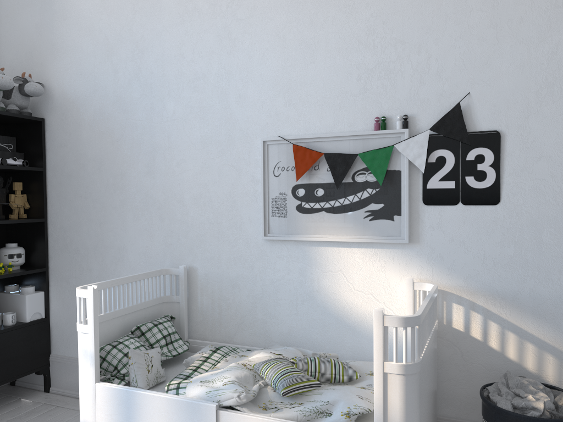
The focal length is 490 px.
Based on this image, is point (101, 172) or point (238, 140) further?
point (101, 172)

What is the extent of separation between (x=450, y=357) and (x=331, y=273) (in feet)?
2.05

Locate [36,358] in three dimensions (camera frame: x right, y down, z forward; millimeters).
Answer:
(-1458, 855, 2903)

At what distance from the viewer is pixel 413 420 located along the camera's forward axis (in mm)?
1504

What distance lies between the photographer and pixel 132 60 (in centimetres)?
268

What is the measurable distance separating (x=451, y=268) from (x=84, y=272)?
80.7 inches

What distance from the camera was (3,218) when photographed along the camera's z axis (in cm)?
292

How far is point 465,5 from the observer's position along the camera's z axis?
2007 millimetres

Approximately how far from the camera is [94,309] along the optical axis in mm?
1968

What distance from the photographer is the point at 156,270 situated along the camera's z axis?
2.52 metres

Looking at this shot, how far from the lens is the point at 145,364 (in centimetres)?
202

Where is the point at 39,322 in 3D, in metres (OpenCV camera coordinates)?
(-1.45, 0.64, 2.92)

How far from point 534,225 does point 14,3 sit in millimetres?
3183

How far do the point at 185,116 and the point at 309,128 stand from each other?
27.6 inches

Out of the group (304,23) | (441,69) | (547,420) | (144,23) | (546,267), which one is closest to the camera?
(547,420)

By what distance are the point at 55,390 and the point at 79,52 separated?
2.04m

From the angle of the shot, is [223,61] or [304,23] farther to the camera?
[223,61]

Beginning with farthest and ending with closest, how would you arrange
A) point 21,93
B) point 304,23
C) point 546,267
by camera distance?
point 21,93 → point 304,23 → point 546,267

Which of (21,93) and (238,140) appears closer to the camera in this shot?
(238,140)

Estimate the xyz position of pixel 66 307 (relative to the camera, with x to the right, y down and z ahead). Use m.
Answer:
(-1.30, 0.56, 2.94)

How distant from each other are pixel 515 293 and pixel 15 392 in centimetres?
289

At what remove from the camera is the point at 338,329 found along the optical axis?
89.4 inches

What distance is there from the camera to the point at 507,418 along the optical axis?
1.66 meters
